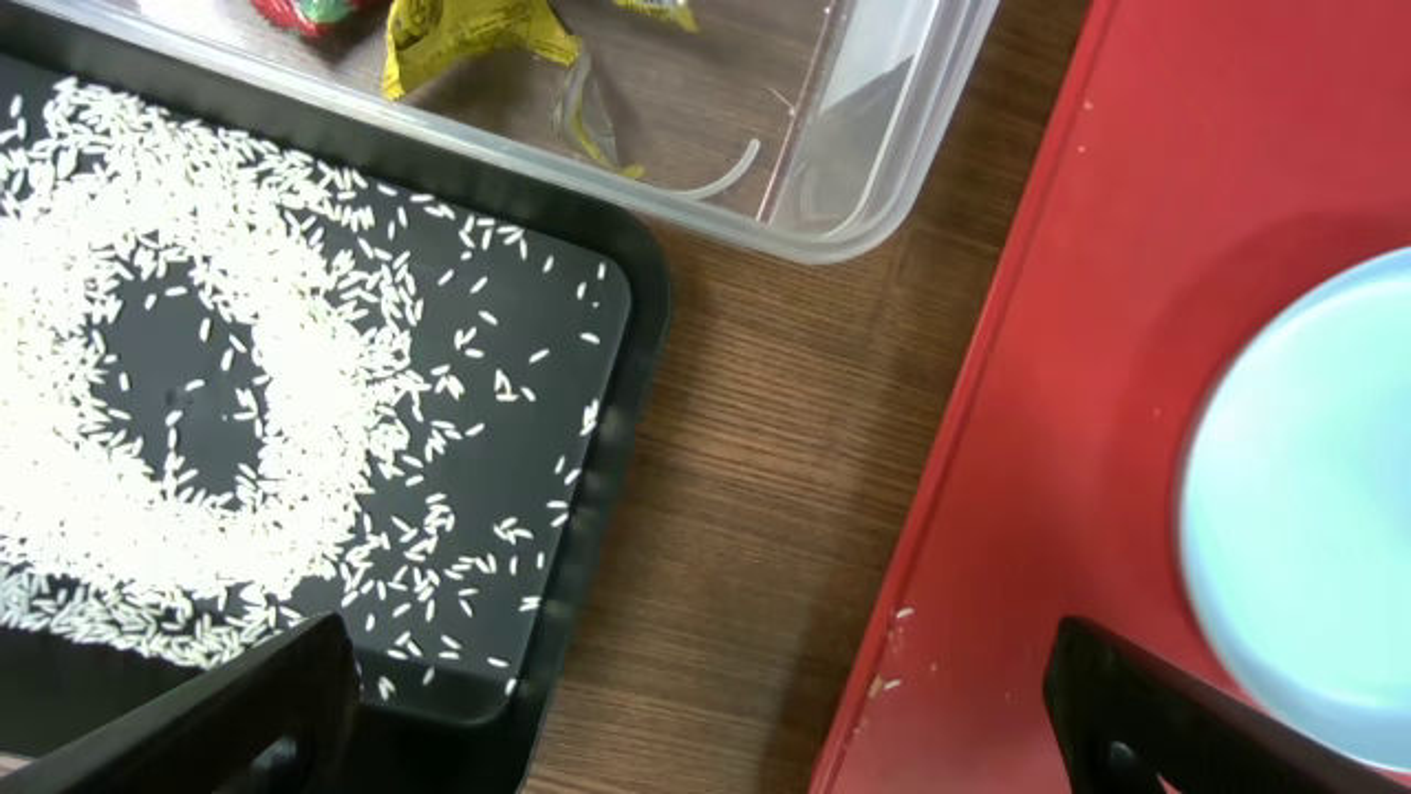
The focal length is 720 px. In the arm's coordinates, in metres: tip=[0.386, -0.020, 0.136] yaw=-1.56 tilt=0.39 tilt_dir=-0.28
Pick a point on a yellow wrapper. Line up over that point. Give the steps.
Yellow wrapper: pixel (457, 34)
Spot straight below the gripper: (653, 463)
Offset right in the image ≈ -0.054 m
Offset up in the image ≈ 0.120 m
Image right, in the arm's axes = (cos(yaw), sin(yaw)) = (cos(-1.56), sin(-1.56)) = (0.011, -1.000)
Image up, in the arm's axes = (-sin(yaw), cos(yaw)) = (1.000, 0.011)
Move = offset right × image right + offset up × image up = -0.054 × (0.011, -1.000) + 0.120 × (1.000, 0.011) = (0.119, 0.055) m
New position = tip + move = (0.386, -0.020) + (0.119, 0.055) = (0.505, 0.035) m
Distance to move = √(0.119² + 0.055²) = 0.131 m
Already lined up (within 0.02 m)? 0.131 ≥ 0.02, so no
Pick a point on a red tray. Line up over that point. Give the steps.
Red tray: pixel (1222, 179)
Spot straight below the gripper: (653, 463)
Offset right in the image ≈ 0.199 m
Offset up in the image ≈ 0.100 m
Image right, in the arm's axes = (cos(yaw), sin(yaw)) = (cos(-1.56), sin(-1.56)) = (0.011, -1.000)
Image up, in the arm's axes = (-sin(yaw), cos(yaw)) = (1.000, 0.011)
Move = offset right × image right + offset up × image up = 0.199 × (0.011, -1.000) + 0.100 × (1.000, 0.011) = (0.102, -0.198) m
New position = tip + move = (0.386, -0.020) + (0.102, -0.198) = (0.488, -0.218) m
Distance to move = √(0.102² + (-0.198)²) = 0.223 m
Already lined up (within 0.02 m)? 0.223 ≥ 0.02, so no
